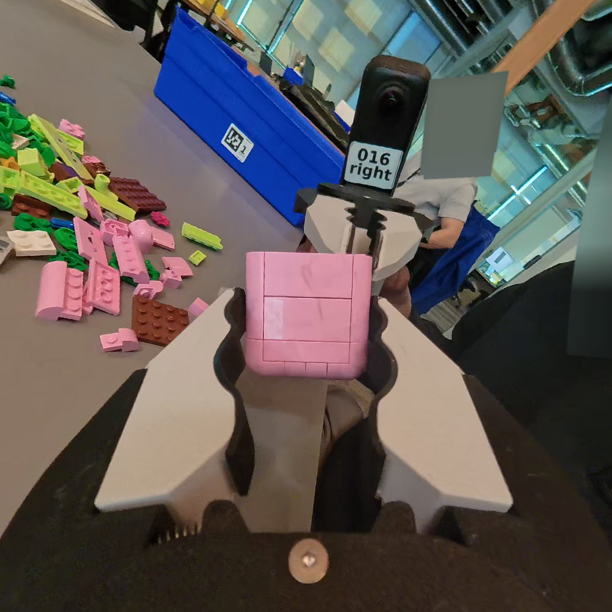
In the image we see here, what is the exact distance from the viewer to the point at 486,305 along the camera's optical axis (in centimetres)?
33.9

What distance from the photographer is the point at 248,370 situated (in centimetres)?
22.2

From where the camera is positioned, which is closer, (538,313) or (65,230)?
(65,230)

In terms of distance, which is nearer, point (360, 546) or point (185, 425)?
point (360, 546)

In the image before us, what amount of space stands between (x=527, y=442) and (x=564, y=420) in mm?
174

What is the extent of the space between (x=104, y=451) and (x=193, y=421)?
0.059 ft

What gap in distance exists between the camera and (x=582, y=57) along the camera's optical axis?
10.311 ft

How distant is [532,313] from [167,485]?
298mm

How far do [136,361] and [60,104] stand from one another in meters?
0.266

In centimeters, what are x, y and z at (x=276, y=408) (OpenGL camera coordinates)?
(-1.9, -6.6, -21.3)

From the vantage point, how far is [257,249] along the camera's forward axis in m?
0.367

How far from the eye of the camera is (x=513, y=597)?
0.043 metres

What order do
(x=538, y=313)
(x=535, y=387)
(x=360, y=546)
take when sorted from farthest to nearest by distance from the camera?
(x=538, y=313)
(x=535, y=387)
(x=360, y=546)

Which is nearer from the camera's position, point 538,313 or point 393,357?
point 393,357

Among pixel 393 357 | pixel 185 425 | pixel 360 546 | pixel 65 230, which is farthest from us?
pixel 65 230

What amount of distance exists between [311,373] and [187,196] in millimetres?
278

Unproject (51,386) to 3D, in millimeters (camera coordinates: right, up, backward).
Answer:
(-103, -33, -137)

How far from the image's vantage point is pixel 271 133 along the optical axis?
1.514 feet

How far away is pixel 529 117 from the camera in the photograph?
473.3cm

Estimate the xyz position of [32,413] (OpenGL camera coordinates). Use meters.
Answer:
(-0.102, -0.041, -0.126)

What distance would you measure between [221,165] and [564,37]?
3971 millimetres

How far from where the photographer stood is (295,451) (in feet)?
0.647

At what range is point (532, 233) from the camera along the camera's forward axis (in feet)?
13.761
